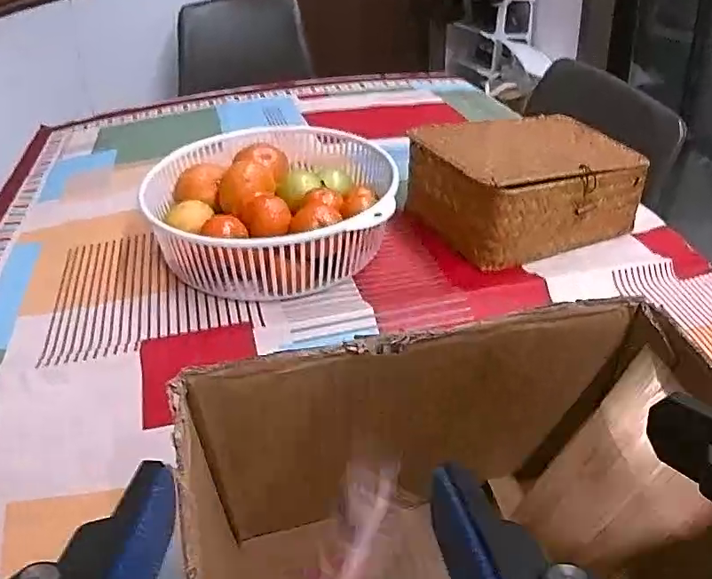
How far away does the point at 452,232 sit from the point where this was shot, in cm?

56.2

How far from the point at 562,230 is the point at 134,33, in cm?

163.3

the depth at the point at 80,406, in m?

0.388

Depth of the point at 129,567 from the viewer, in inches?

3.3

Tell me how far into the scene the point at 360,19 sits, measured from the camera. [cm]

226.5

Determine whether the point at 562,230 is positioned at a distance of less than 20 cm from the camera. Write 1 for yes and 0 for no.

0

